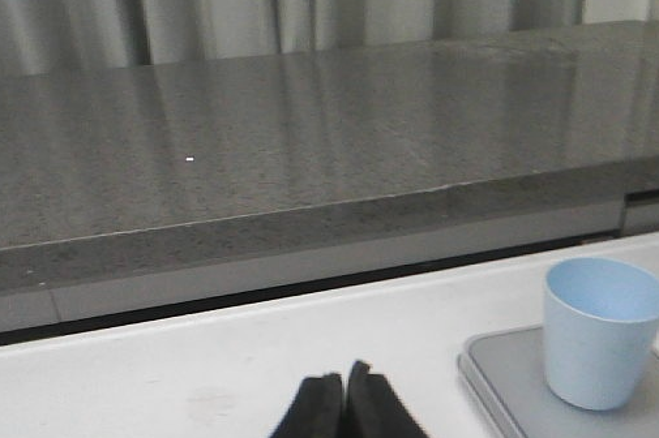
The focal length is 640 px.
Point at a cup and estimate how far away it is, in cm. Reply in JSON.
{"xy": [604, 304], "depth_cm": 44.5}
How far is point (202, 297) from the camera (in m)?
0.618
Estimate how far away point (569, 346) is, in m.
0.414
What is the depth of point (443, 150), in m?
0.694
